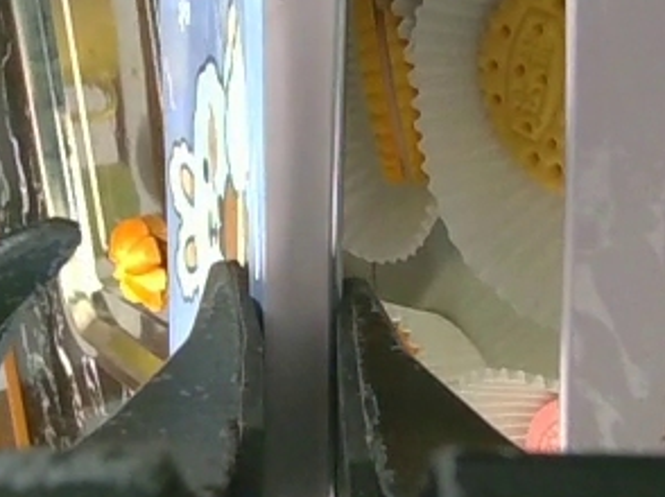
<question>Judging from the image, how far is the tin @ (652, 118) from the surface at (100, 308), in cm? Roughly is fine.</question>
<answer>42 centimetres</answer>
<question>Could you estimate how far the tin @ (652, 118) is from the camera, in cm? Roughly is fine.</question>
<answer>15 centimetres</answer>
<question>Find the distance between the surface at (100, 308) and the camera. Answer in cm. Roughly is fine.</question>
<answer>51 centimetres</answer>
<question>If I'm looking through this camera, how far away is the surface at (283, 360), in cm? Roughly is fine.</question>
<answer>12 centimetres</answer>
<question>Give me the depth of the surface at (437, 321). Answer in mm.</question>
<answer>240 millimetres</answer>
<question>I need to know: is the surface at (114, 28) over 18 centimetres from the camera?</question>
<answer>Yes</answer>
